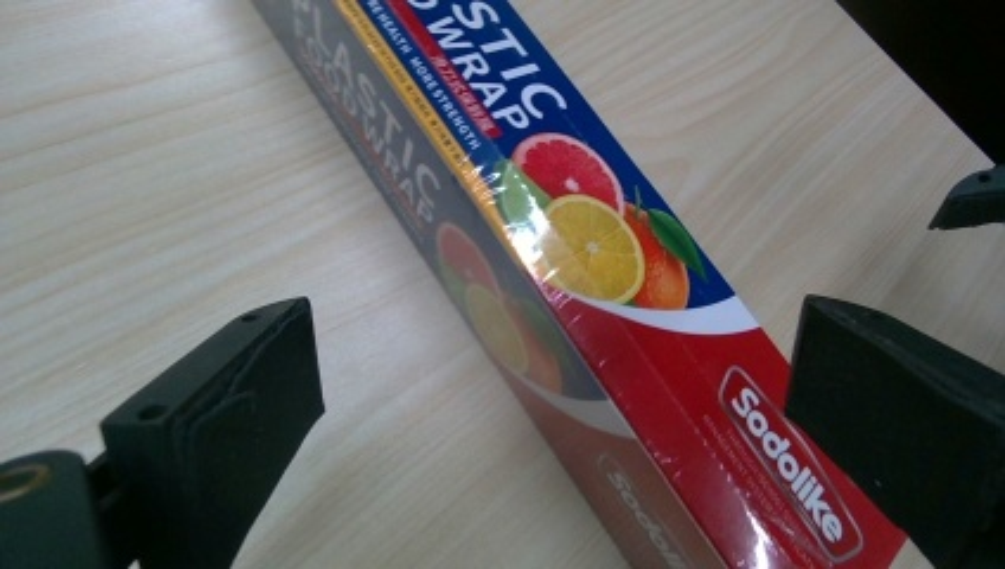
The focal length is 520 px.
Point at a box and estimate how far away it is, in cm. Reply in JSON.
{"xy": [643, 368], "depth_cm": 12.4}
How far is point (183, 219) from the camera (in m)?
0.157
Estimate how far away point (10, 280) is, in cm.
13.9
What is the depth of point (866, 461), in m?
0.077
